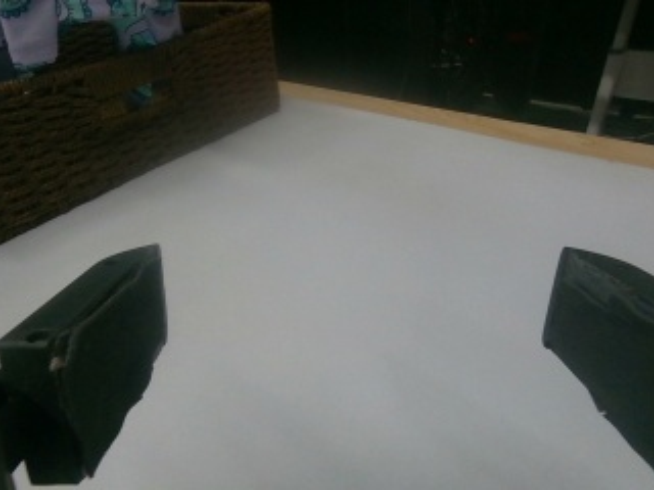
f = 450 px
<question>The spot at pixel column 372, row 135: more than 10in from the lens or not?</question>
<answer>yep</answer>
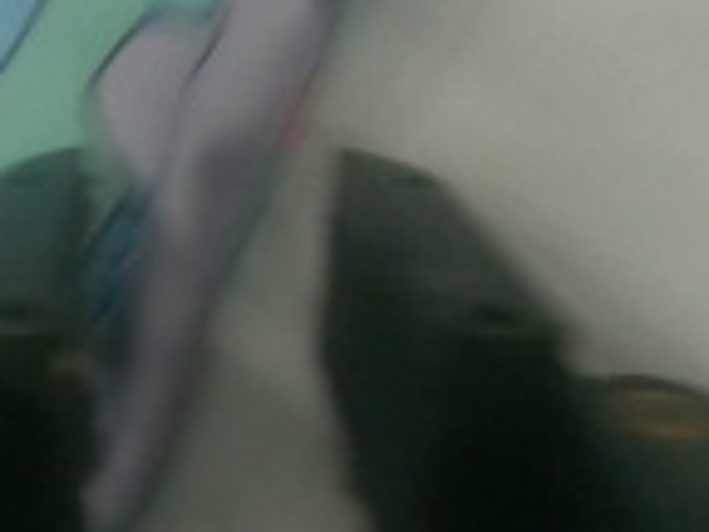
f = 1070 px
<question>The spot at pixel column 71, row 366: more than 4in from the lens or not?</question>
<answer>nope</answer>
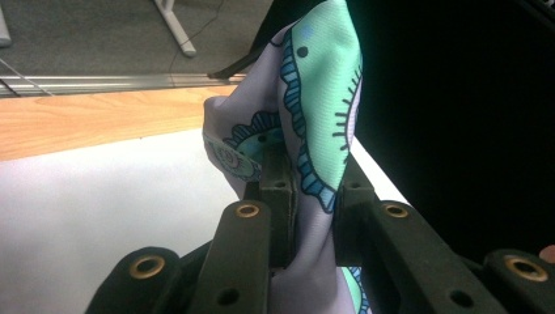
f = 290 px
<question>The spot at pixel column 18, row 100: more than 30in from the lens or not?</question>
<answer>nope</answer>
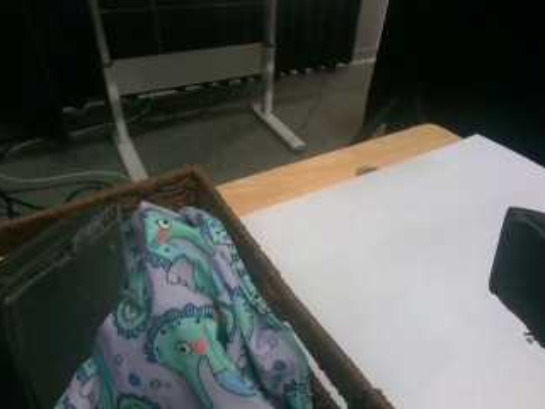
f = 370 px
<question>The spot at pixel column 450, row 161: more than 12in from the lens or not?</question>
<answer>yep</answer>
